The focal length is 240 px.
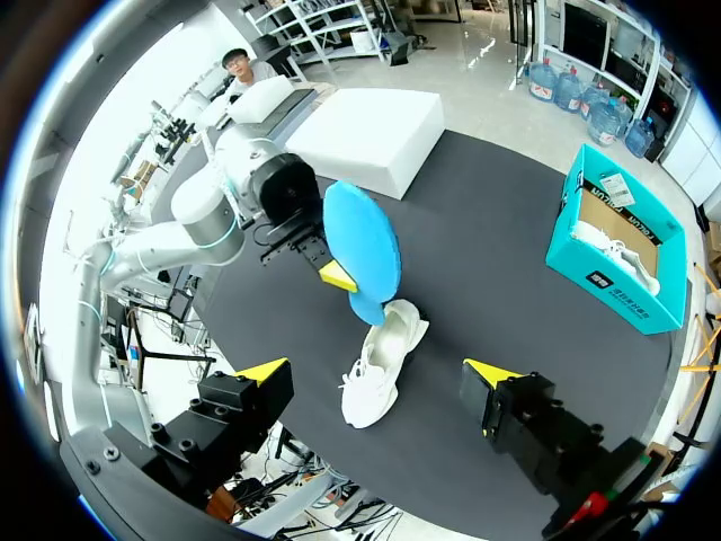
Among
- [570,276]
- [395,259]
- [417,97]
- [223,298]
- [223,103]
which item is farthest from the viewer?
[223,103]

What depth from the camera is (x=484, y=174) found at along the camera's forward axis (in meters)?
0.539

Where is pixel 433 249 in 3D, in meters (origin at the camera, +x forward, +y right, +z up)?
(0.529, 0.128, 0.064)

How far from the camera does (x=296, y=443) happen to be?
91.7cm

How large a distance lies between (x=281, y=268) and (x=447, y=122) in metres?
1.813

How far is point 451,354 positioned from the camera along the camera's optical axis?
0.458 metres

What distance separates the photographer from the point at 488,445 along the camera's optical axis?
37.3 centimetres

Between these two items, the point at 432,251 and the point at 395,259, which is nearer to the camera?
the point at 395,259

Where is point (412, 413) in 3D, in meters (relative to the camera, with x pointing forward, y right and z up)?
(0.444, 0.076, -0.289)

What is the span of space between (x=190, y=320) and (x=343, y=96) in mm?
1848

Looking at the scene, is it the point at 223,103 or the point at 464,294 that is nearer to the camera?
the point at 464,294

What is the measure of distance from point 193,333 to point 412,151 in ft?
6.579

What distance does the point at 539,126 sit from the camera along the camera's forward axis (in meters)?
1.349

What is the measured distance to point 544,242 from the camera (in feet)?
1.482

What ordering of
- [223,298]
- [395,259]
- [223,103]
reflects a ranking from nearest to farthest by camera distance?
1. [395,259]
2. [223,298]
3. [223,103]

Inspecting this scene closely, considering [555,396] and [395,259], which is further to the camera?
[555,396]

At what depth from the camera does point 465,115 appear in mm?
1578

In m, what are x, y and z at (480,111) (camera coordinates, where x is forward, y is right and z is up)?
(1.553, 0.904, 1.461)

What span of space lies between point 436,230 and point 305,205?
0.359 metres

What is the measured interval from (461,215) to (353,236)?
435mm

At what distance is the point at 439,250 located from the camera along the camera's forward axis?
1.719 ft

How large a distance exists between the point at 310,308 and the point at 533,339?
0.531m

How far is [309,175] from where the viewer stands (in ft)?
0.756
